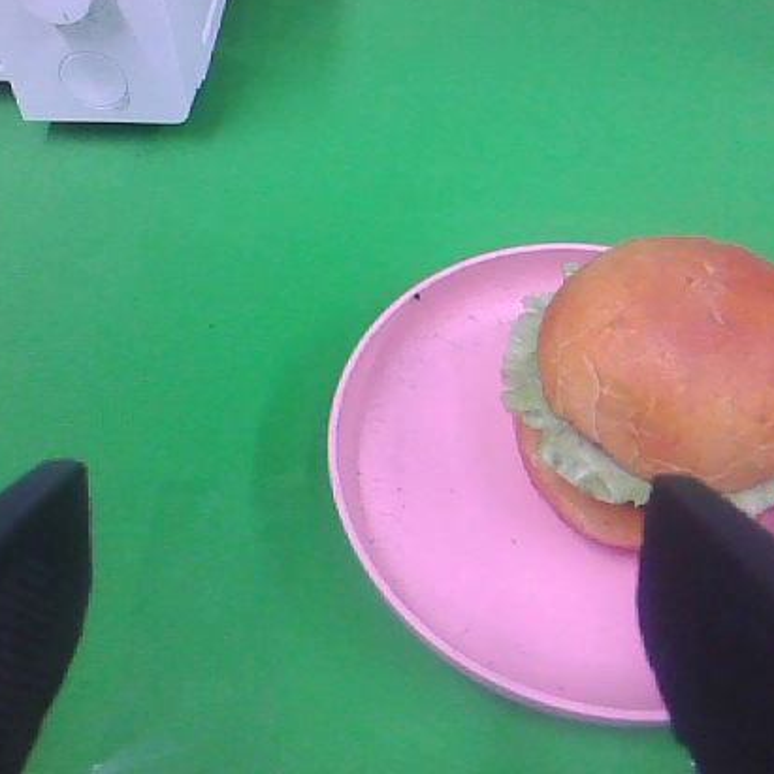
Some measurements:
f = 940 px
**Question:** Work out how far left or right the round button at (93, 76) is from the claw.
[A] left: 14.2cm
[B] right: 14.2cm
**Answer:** A

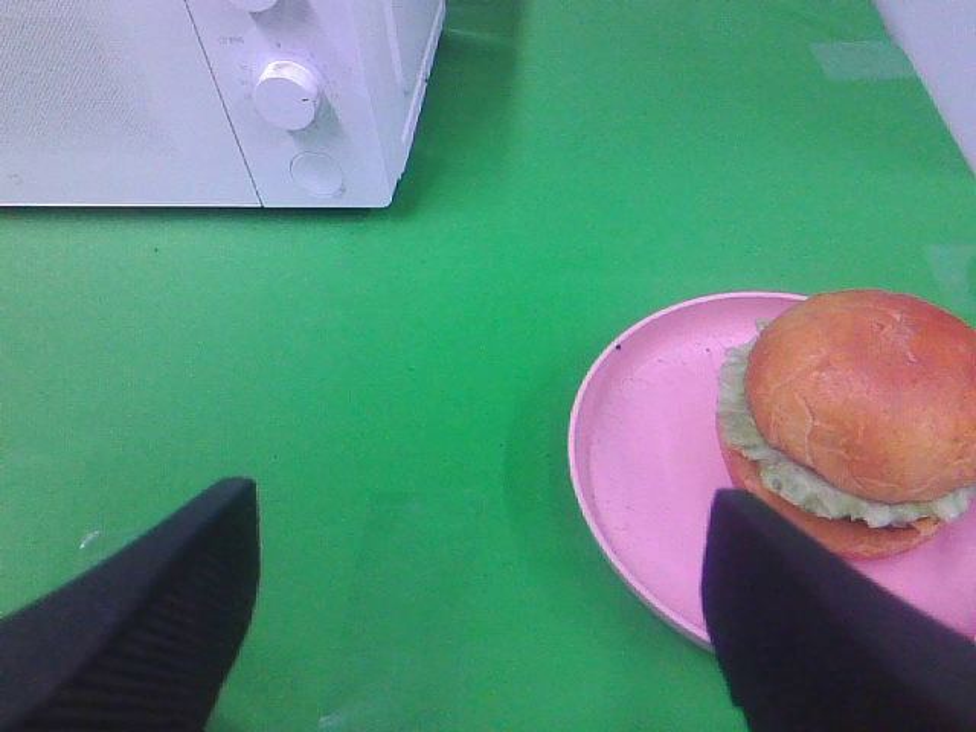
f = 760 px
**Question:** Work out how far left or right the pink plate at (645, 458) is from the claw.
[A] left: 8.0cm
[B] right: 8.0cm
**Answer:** B

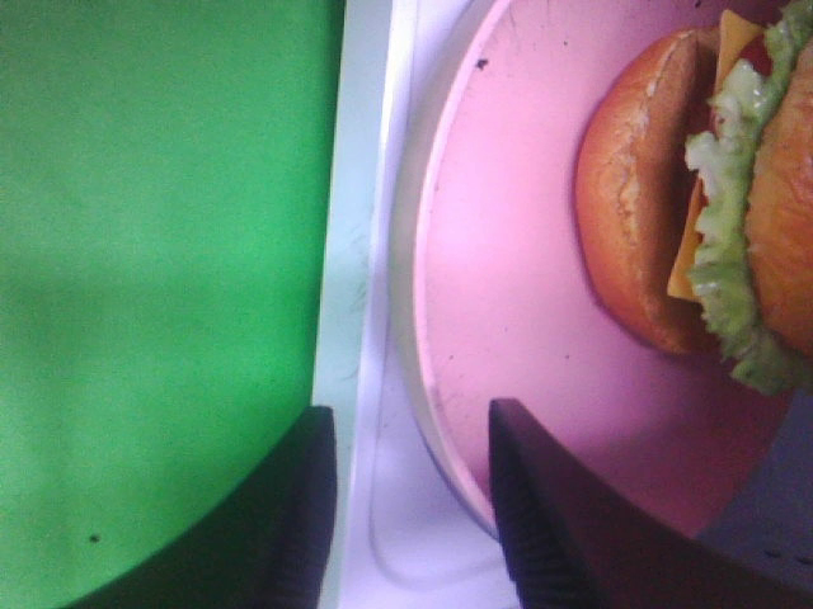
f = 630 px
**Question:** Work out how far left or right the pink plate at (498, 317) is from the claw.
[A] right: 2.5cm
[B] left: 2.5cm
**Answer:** A

